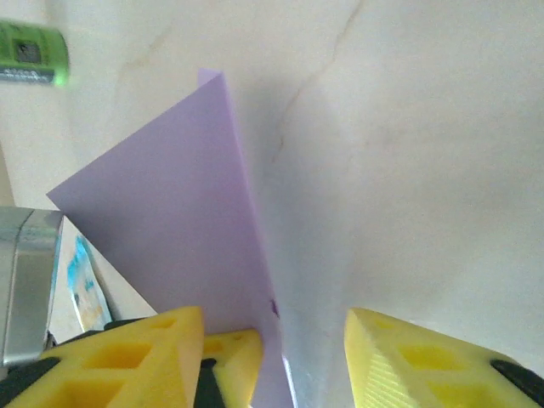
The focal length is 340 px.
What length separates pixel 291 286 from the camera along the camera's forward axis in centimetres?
17.6

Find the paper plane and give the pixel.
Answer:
(171, 221)

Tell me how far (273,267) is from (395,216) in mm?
75

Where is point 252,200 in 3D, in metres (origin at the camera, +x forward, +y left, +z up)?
(0.182, 0.010, 0.002)

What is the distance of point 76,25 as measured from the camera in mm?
277

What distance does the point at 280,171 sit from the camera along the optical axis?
16.6 centimetres

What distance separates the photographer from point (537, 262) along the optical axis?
10.5cm

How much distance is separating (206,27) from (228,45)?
0.065 ft

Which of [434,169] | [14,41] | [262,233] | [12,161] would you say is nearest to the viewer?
[434,169]

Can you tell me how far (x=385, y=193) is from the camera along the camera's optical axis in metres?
0.133

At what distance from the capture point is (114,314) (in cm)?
34.3

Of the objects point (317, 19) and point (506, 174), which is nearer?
point (506, 174)

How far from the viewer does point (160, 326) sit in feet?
0.258

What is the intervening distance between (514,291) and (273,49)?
13.6cm

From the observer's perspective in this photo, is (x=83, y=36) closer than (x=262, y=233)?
No

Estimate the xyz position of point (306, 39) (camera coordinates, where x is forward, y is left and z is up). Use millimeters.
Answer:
(143, -15, 71)

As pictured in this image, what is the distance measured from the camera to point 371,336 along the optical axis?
0.244 feet

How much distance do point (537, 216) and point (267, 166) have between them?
11.1cm
